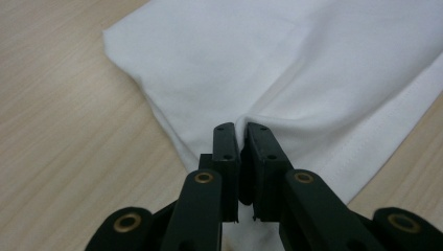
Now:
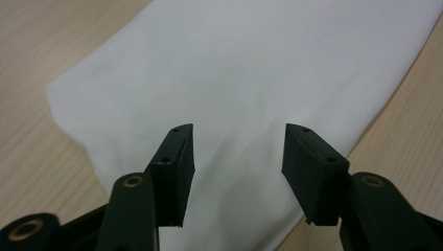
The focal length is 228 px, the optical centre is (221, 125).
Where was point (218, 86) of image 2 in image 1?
[376, 52]
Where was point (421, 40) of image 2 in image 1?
out of view
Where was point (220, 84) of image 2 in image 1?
[377, 50]
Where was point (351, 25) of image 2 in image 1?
out of view
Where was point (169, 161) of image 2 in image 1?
on the gripper
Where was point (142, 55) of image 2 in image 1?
[274, 16]
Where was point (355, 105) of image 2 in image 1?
out of view
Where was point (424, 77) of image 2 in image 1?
out of view
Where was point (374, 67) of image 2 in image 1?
out of view
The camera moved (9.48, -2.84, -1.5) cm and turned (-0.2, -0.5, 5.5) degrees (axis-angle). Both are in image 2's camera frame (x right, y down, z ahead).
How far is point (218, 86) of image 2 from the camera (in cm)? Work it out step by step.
Same point in image 1: (376, 52)
Lens distortion: small
Without the rotation = (376, 52) rotated by (0.2, 0.5, -5.5) degrees = (371, 36)
Disparity in x = 371 − 218 = 153 px
Pixels from centre = 371 − 221 = 150 px
Depth = (focal length × move right − pixels from centre × move ahead) ÷ disparity = (228 × 9.48 − 150 × (-1.5)) ÷ 153 = (2161.44 − (-225)) ÷ 153 = 2386.44 ÷ 153 = 15.6 cm
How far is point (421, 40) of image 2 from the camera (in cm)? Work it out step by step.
Same point in image 1: out of view, so can't triangulate
Depth by eye ≈ 14.6 cm
